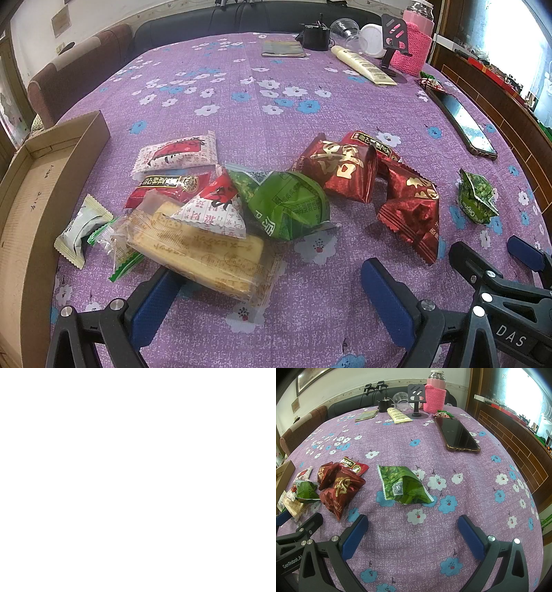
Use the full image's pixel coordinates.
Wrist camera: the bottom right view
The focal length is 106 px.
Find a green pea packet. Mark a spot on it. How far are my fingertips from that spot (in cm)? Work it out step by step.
Where the fingertips would meet: pixel (414, 514), depth: about 12.9 cm
Green pea packet: pixel (402, 485), depth: about 9.9 cm
Forward = object depth - fingertip depth = 9.9 - 12.9 = -3.0 cm
Right of the fingertips: about -1.2 cm
Down from the fingertips: about -3.6 cm
Straight-line distance = sqrt(forward^2 + right^2 + down^2) = sqrt((-3.0)^2 + (-1.2)^2 + (-3.6)^2) = 4.8 cm
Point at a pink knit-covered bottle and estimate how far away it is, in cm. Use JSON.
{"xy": [435, 397], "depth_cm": 26.5}
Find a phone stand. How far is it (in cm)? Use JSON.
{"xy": [416, 400], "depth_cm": 26.4}
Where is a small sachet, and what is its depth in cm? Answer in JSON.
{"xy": [355, 466], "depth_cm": 14.8}
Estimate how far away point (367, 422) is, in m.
0.296
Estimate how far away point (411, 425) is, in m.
0.249
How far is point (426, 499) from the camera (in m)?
0.120
